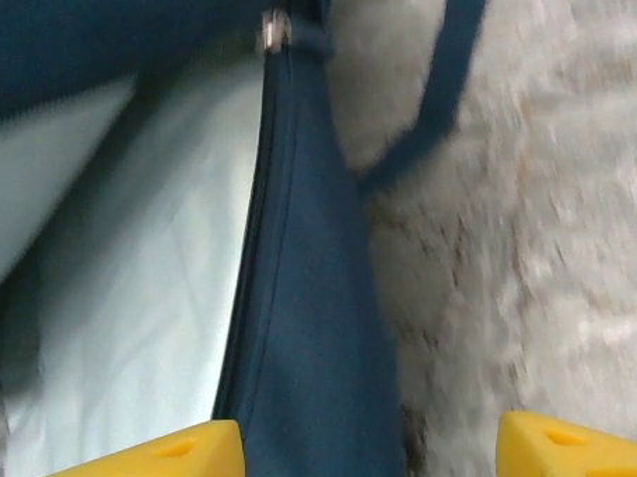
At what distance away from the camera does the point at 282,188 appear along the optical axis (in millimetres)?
167

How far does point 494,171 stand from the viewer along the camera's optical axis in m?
0.239

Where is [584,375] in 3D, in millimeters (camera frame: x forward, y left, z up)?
(194, -98, -51)

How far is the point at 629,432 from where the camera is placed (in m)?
0.180

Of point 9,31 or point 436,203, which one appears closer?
point 9,31

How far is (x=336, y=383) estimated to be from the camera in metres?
0.161

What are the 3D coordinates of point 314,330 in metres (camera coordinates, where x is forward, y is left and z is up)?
(0.159, 0.001, -0.027)

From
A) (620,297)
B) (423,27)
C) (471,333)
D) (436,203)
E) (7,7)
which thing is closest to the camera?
(7,7)

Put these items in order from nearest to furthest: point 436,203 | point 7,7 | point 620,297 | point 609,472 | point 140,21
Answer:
1. point 609,472
2. point 7,7
3. point 140,21
4. point 620,297
5. point 436,203

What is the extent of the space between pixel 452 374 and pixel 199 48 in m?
0.162

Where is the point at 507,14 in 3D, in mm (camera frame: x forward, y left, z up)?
(257, -92, 109)

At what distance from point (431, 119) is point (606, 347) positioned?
0.135 meters

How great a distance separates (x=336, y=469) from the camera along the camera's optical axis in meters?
0.158

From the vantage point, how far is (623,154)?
0.206m

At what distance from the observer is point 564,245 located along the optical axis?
0.211 m

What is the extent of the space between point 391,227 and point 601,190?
0.097m

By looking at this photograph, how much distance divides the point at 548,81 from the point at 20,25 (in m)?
0.200

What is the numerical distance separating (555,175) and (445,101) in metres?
0.071

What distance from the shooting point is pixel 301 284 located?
0.161m

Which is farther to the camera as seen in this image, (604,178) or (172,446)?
(604,178)

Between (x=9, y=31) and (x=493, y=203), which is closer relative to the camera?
(x=9, y=31)

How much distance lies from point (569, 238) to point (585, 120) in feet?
0.168

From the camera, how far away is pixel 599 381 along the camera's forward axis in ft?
0.625
